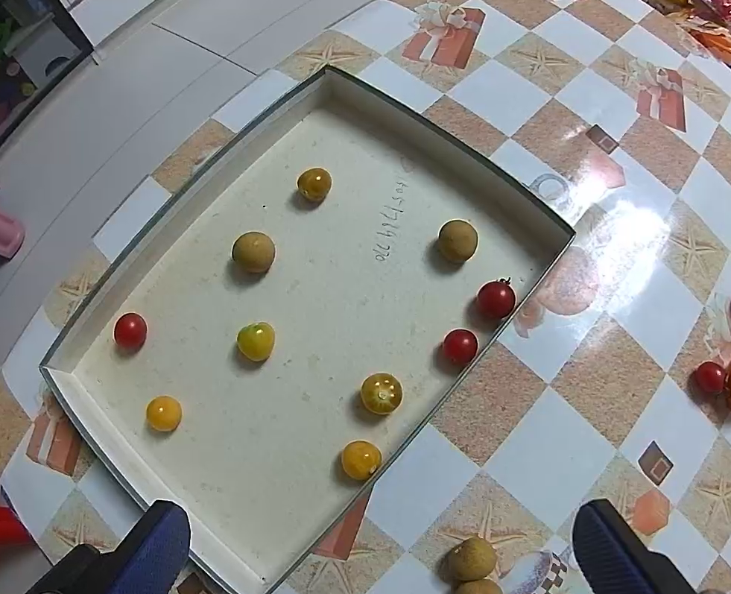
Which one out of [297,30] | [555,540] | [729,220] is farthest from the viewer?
[297,30]

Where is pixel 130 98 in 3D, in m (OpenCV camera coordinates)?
(-0.664, -0.594, 1.105)

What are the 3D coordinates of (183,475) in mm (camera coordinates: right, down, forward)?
(-115, 107, 253)

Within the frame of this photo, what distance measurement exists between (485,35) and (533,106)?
91 millimetres

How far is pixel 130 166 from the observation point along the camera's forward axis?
1.023 meters

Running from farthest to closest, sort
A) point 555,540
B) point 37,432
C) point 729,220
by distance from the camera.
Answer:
point 729,220
point 37,432
point 555,540

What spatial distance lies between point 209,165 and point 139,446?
7.40 inches

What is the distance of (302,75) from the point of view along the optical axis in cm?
33.9

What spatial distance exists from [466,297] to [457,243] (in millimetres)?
35

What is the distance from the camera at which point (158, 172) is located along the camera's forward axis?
32.0 centimetres

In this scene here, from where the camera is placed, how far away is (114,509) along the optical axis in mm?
248

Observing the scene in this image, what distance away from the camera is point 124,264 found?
0.270m

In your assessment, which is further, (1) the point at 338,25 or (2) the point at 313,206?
(1) the point at 338,25

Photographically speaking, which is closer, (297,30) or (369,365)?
(369,365)

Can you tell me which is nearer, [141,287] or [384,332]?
[384,332]

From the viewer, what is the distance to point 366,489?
0.225 meters

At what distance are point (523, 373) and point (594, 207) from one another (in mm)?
136

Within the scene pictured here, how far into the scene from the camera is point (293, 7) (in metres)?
1.173

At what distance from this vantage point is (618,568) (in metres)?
0.072

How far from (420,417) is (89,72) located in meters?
1.547

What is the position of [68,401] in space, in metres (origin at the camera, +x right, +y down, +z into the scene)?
(-0.193, 0.059, 0.245)

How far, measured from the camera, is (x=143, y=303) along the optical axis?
0.948 ft

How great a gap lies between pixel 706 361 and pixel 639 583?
0.271m
